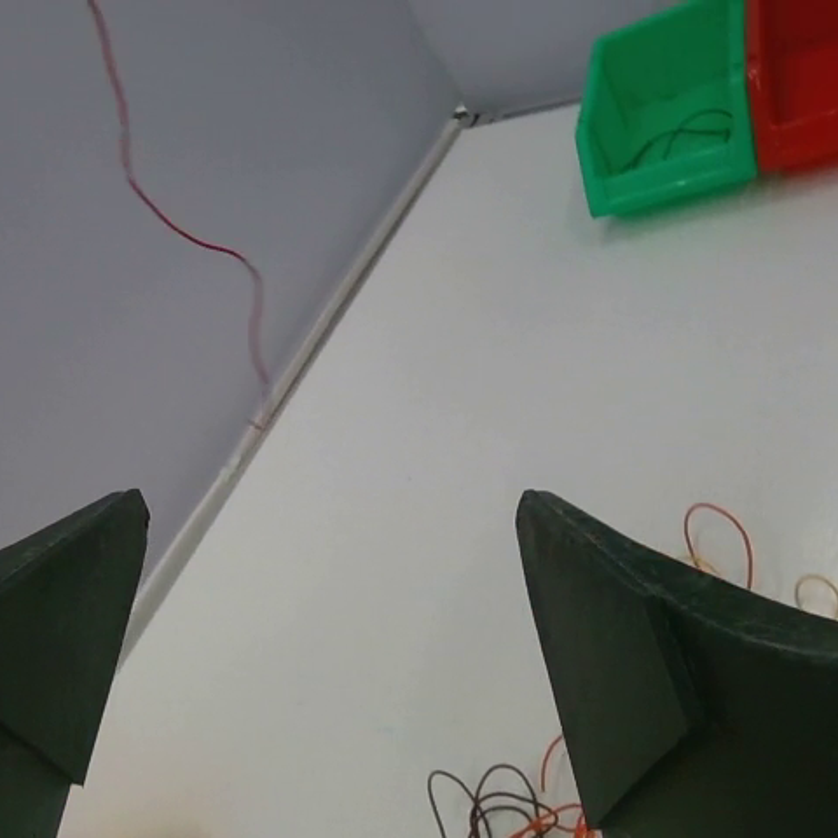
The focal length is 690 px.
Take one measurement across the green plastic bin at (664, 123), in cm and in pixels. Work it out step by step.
Real size ≈ 12.4 cm
Edges: (579, 113), (747, 101)
Size in the image = √((747 - 579)² + (113 - 101)²) = 168 px
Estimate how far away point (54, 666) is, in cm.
10.6
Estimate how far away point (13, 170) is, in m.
0.525
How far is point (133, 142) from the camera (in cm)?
58.6
